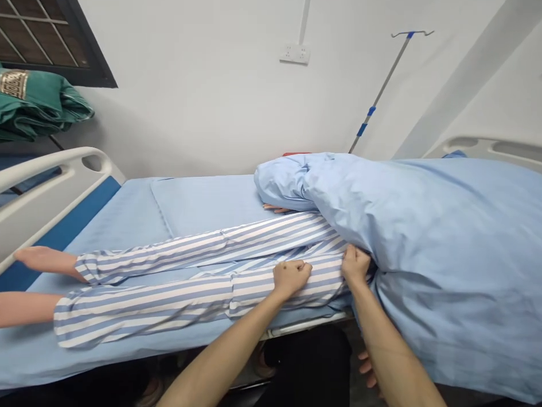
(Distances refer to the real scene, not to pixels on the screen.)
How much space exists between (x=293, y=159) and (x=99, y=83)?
1.19m

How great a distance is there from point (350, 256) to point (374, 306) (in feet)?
0.41

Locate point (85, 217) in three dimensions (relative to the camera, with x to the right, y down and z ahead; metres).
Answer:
(-0.689, 0.069, 0.662)

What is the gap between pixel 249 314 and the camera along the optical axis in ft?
1.04

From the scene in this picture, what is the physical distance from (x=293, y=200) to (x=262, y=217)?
0.617 feet

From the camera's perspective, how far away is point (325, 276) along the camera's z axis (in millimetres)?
436

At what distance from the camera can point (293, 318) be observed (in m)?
0.46

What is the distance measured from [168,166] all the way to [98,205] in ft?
2.43

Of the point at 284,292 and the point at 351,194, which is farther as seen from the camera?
the point at 351,194

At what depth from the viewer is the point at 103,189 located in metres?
0.77

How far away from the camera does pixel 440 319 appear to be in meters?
0.29

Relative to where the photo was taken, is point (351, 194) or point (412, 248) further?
point (351, 194)

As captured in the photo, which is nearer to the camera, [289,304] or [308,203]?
[289,304]

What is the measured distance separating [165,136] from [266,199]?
3.268ft

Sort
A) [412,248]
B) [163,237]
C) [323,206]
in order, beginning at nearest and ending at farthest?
[412,248]
[323,206]
[163,237]

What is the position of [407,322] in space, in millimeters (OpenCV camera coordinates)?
(247, 282, 320)

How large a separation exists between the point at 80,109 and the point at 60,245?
0.96 meters

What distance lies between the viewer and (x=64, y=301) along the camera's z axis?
38.3cm

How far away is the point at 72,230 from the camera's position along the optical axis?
607 mm

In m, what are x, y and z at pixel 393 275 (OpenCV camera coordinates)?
(0.243, 0.189, 0.354)

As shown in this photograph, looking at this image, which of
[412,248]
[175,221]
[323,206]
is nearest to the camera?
[412,248]

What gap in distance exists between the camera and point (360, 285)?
38.0cm

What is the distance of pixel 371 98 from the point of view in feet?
3.78
